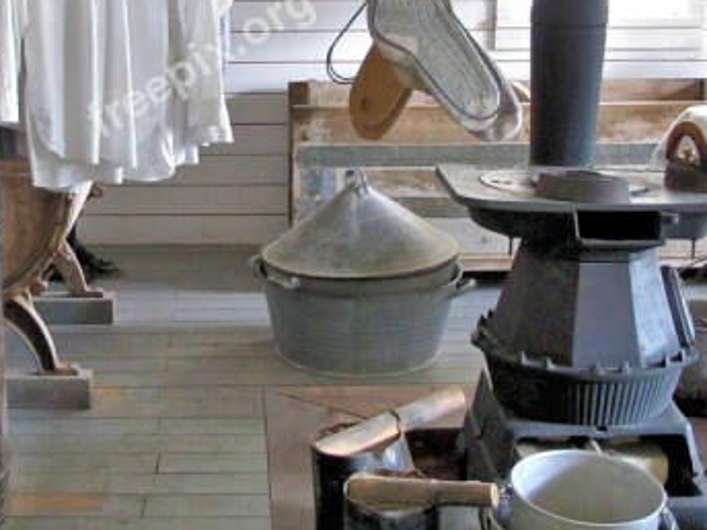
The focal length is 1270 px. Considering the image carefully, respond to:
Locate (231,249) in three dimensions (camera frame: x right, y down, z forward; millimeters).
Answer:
(-524, -67, 5417)

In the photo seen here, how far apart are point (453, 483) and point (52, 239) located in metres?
1.94

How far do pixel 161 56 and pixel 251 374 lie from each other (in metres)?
1.13

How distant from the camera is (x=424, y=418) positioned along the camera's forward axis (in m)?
2.62

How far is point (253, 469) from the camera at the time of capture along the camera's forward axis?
3.45 meters

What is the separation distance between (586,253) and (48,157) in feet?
5.32

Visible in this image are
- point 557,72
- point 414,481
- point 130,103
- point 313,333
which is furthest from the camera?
point 313,333

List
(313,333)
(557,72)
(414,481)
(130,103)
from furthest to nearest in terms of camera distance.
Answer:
1. (313,333)
2. (130,103)
3. (557,72)
4. (414,481)

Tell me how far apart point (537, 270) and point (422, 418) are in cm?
42

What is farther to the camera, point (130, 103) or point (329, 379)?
point (329, 379)

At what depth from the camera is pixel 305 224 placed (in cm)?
409

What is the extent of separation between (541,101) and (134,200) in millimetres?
3131

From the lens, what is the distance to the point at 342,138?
477cm

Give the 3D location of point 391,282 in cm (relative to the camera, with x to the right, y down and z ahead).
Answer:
(11, 5, 393)

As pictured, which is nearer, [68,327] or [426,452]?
[426,452]

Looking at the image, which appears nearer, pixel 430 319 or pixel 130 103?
pixel 130 103

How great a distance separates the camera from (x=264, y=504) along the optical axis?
327 cm

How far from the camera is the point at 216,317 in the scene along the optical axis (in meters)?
4.58

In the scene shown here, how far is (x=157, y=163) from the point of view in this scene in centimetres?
356

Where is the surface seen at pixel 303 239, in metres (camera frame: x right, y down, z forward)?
(-0.16, -0.08, 4.05)

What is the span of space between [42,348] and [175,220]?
1664 mm

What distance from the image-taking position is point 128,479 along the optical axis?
132 inches

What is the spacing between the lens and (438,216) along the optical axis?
4.87m
